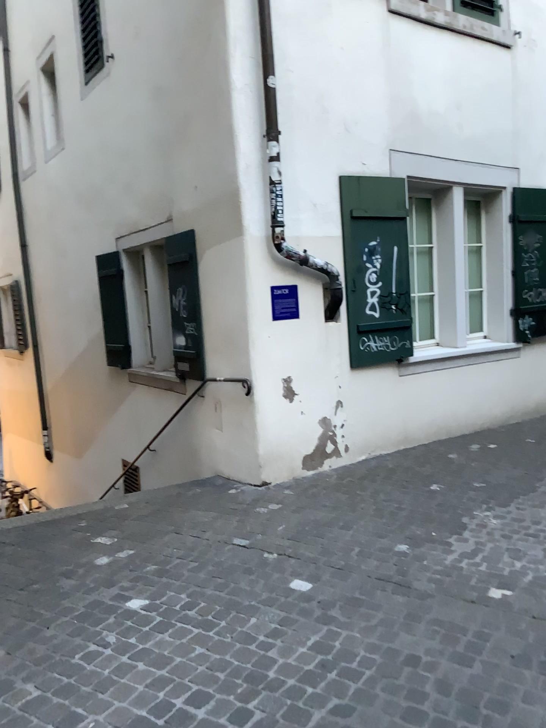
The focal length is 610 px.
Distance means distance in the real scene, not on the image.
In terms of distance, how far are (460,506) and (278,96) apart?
333 cm

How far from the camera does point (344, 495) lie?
177 inches

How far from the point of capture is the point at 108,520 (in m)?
4.29

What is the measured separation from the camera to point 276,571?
3.26 metres

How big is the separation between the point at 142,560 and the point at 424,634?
1.67 m

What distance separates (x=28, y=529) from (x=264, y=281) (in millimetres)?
2504

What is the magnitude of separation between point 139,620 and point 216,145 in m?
3.63

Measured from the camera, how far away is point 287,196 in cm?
478

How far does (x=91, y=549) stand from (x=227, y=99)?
11.1ft

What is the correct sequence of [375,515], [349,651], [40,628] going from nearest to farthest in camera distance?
[349,651] → [40,628] → [375,515]

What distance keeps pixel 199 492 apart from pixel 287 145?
9.24ft

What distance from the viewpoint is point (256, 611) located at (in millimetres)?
2838

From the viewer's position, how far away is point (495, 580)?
10.0 ft

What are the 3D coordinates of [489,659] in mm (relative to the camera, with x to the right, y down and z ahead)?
(864, 1208, 2408)

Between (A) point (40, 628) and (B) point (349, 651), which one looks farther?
(A) point (40, 628)

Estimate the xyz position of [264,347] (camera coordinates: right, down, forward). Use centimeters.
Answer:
(-6, -7, 482)

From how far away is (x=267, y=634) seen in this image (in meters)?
2.64

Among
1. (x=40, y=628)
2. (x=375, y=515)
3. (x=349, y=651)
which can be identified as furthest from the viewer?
(x=375, y=515)

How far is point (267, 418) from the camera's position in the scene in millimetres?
4836

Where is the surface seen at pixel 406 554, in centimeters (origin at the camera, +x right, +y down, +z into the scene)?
(76, 112, 340)

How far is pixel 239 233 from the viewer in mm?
4781

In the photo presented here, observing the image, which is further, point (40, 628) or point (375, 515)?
point (375, 515)
